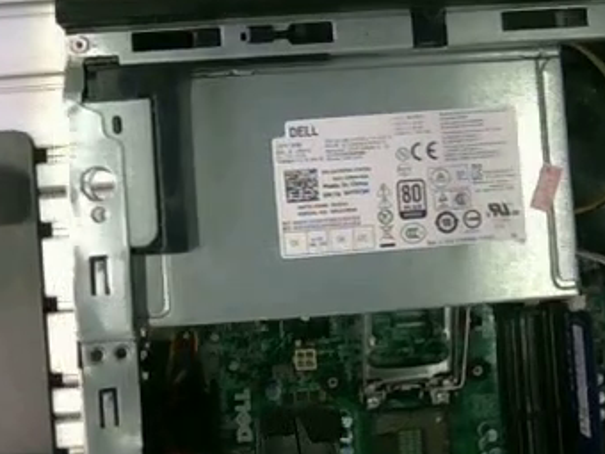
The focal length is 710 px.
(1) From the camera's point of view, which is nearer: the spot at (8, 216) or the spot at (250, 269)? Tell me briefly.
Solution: The nearer one is the spot at (250, 269).
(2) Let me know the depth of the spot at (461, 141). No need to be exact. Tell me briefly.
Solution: Maybe 22 cm.
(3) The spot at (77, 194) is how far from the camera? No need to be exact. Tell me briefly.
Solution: Close to 20 cm.
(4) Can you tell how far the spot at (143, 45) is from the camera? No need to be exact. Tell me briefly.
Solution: I'd estimate 20 cm.
